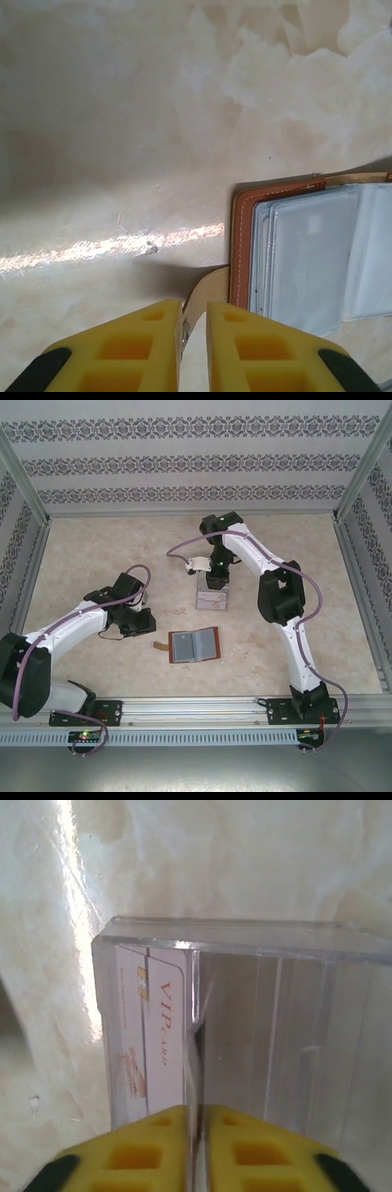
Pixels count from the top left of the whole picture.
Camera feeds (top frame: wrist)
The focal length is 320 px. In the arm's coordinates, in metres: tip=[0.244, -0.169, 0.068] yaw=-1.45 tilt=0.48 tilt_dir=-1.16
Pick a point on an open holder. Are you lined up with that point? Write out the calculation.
Open holder: pixel (240, 236)
Going straight down, the gripper lands at: (138, 239)
Gap right in the image ≈ 0.051 m
Gap up in the image ≈ -0.006 m
Image right, in the arm's axes = (cos(yaw), sin(yaw)) = (cos(-1.45), sin(-1.45)) = (0.121, -0.993)
Image up, in the arm's axes = (-sin(yaw), cos(yaw)) = (0.993, 0.121)
Move = gap right × image right + gap up × image up = 0.051 × (0.121, -0.993) + (-0.006) × (0.993, 0.121) = (0.000, -0.051) m
Goal = tip + move = (0.244, -0.169) + (0.000, -0.051) = (0.244, -0.220) m
Distance to move = √(0.000² + (-0.051)²) = 0.051 m
Lined up (within 0.02 m)? 0.051 ≥ 0.02, so no
